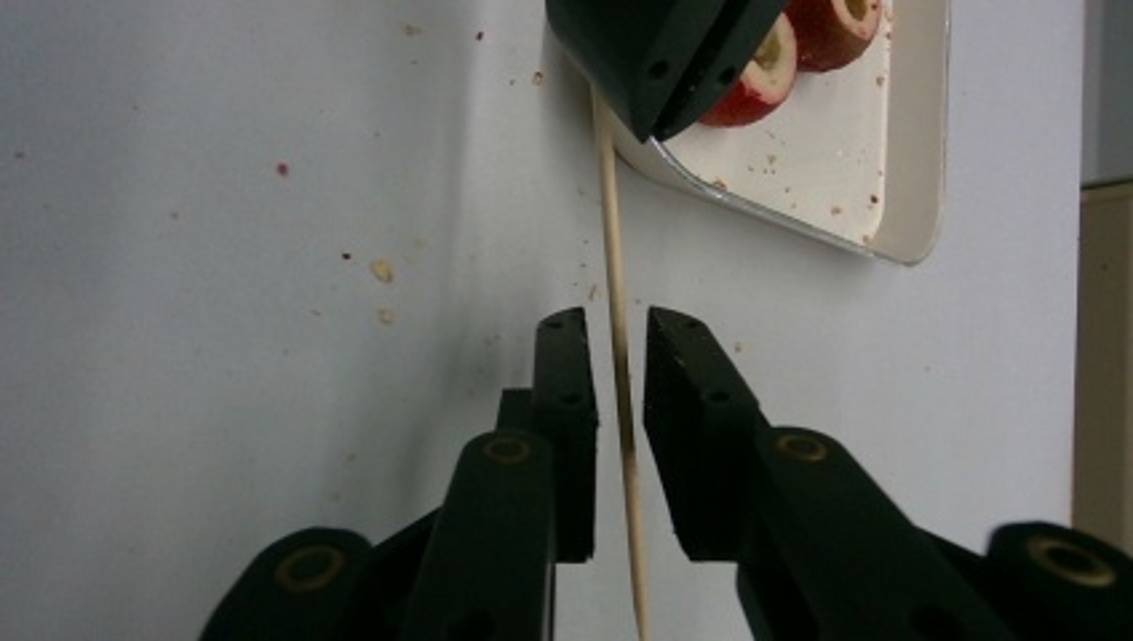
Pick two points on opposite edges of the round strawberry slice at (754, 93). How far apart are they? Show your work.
Actual size ≈ 2.6 cm
Edges: (730, 126), (794, 41)
Apparent size = √((794 − 730)² + (126 − 41)²) = 106 px
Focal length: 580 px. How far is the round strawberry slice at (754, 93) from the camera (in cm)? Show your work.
Depth = focal length × actual size / apparent size = 580 × 2.6 / 106 = 14.2 cm
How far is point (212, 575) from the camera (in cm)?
8.9
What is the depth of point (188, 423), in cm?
8.7
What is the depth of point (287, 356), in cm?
9.5
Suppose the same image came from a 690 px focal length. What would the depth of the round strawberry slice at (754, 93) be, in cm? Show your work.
Depth = focal length × actual size / apparent size = 690 × 2.6 / 106 = 16.9 cm
